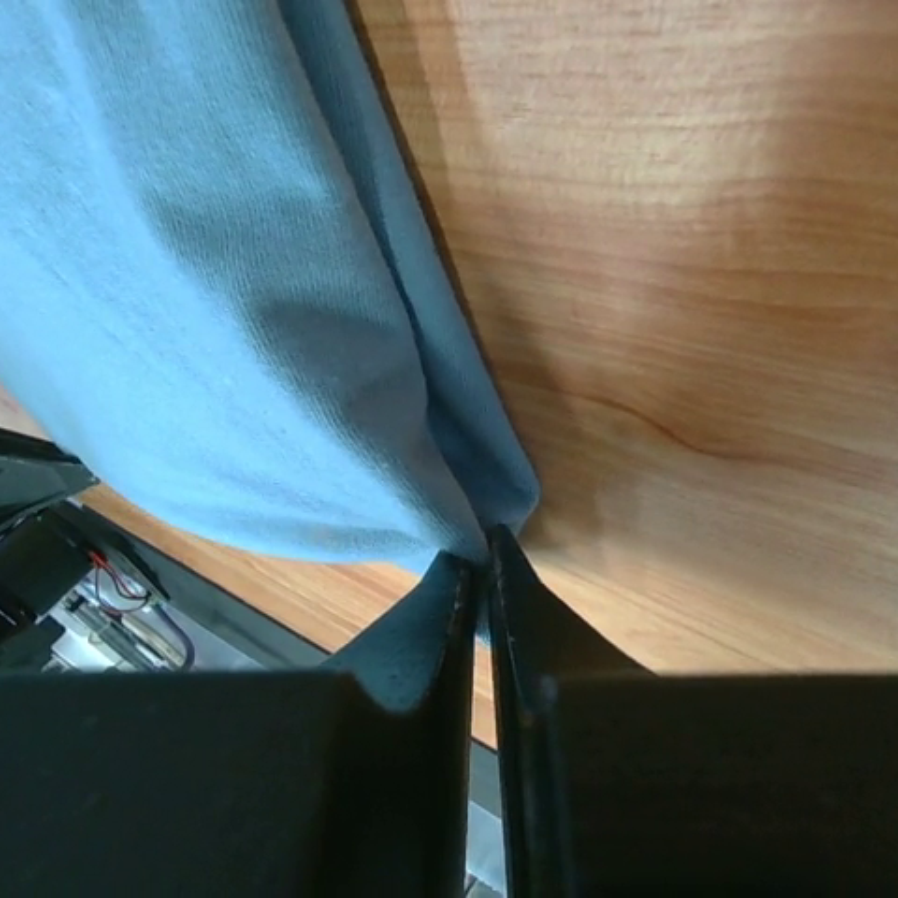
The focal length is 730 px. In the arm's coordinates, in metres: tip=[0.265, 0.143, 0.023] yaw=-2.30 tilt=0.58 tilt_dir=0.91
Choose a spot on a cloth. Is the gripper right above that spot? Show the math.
Cloth: pixel (163, 223)
Going straight down, the gripper lands at: (515, 503)
Error right in the image ≈ -0.044 m
Error up in the image ≈ 0.069 m
Image right, in the arm's axes = (cos(yaw), sin(yaw)) = (cos(-2.30), sin(-2.30)) = (-0.666, -0.746)
Image up, in the arm's axes = (-sin(yaw), cos(yaw)) = (0.746, -0.666)
Move = error right × image right + error up × image up = -0.044 × (-0.666, -0.746) + 0.069 × (0.746, -0.666) = (0.081, -0.013) m
Goal = tip + move = (0.265, 0.143) + (0.081, -0.013) = (0.346, 0.130) m
Length of the move = √(0.081² + (-0.013)²) = 0.082 m
Lined up (within 0.02 m)? 0.082 ≥ 0.02, so no
